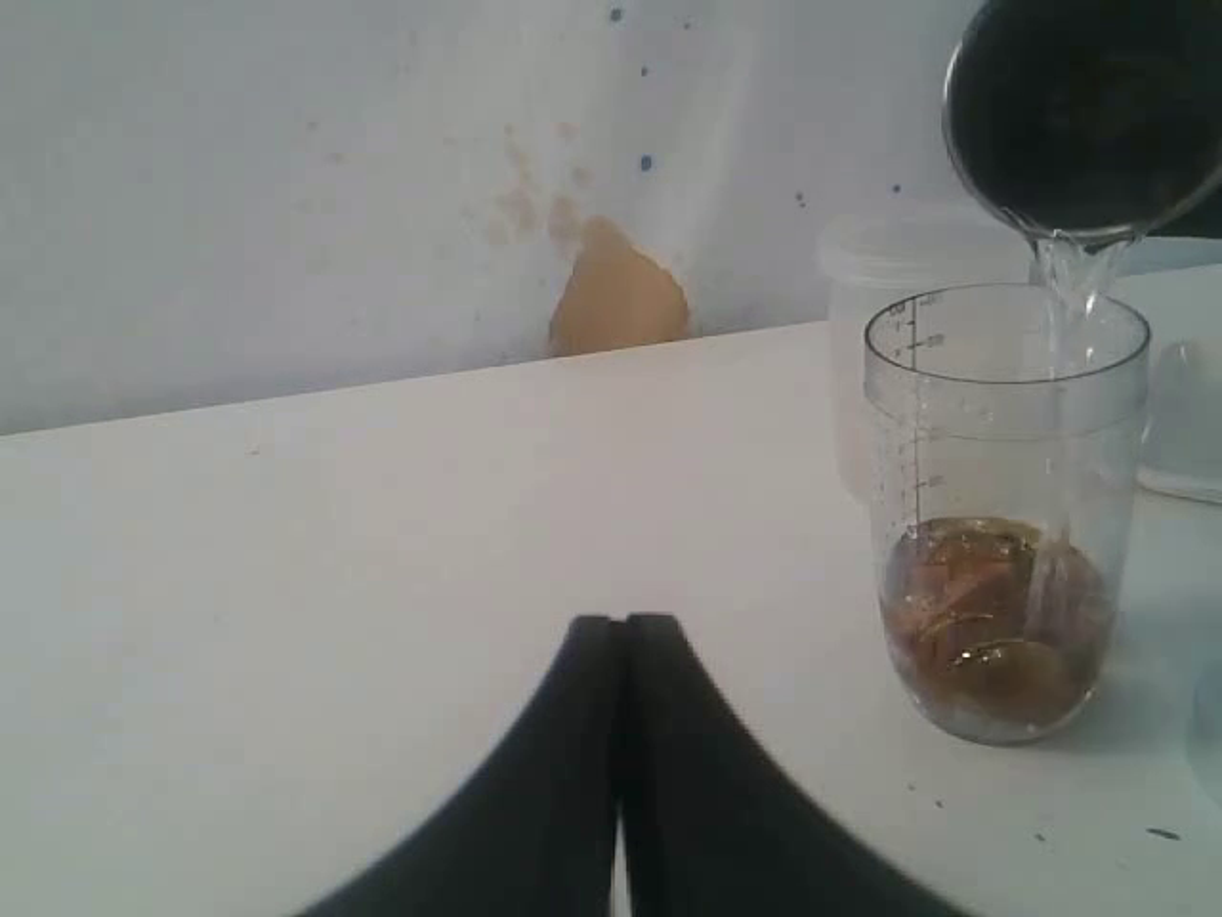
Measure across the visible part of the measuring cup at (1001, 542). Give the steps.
Physical span ≈ 16.5 cm
Edges: (996, 744), (1008, 284)
Span in the image = √((1008 - 996)² + (744 - 284)²) = 460 px
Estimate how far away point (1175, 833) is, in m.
0.304
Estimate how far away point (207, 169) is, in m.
0.651
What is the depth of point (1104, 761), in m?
0.333
